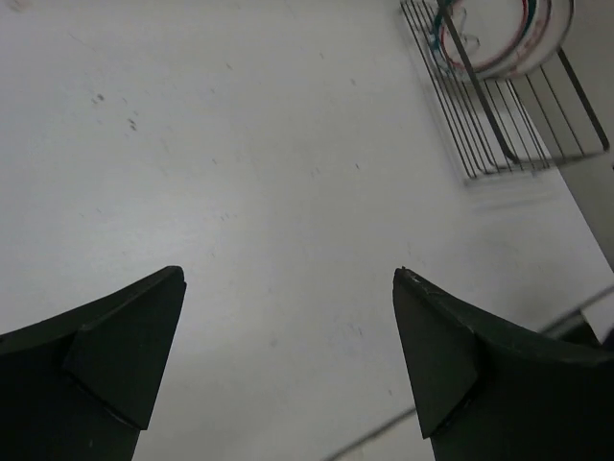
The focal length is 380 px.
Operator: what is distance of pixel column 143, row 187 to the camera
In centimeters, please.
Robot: Looks like 45.2 cm.
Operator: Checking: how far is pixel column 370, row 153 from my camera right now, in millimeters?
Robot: Close to 589 mm.
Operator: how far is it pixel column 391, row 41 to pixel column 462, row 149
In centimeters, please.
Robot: It's about 23.8 cm.
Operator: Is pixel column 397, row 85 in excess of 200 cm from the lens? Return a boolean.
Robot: false
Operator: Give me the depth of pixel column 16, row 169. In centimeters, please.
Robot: Roughly 41.1 cm from the viewpoint.
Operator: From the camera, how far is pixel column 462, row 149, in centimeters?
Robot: That's 66.4 cm.
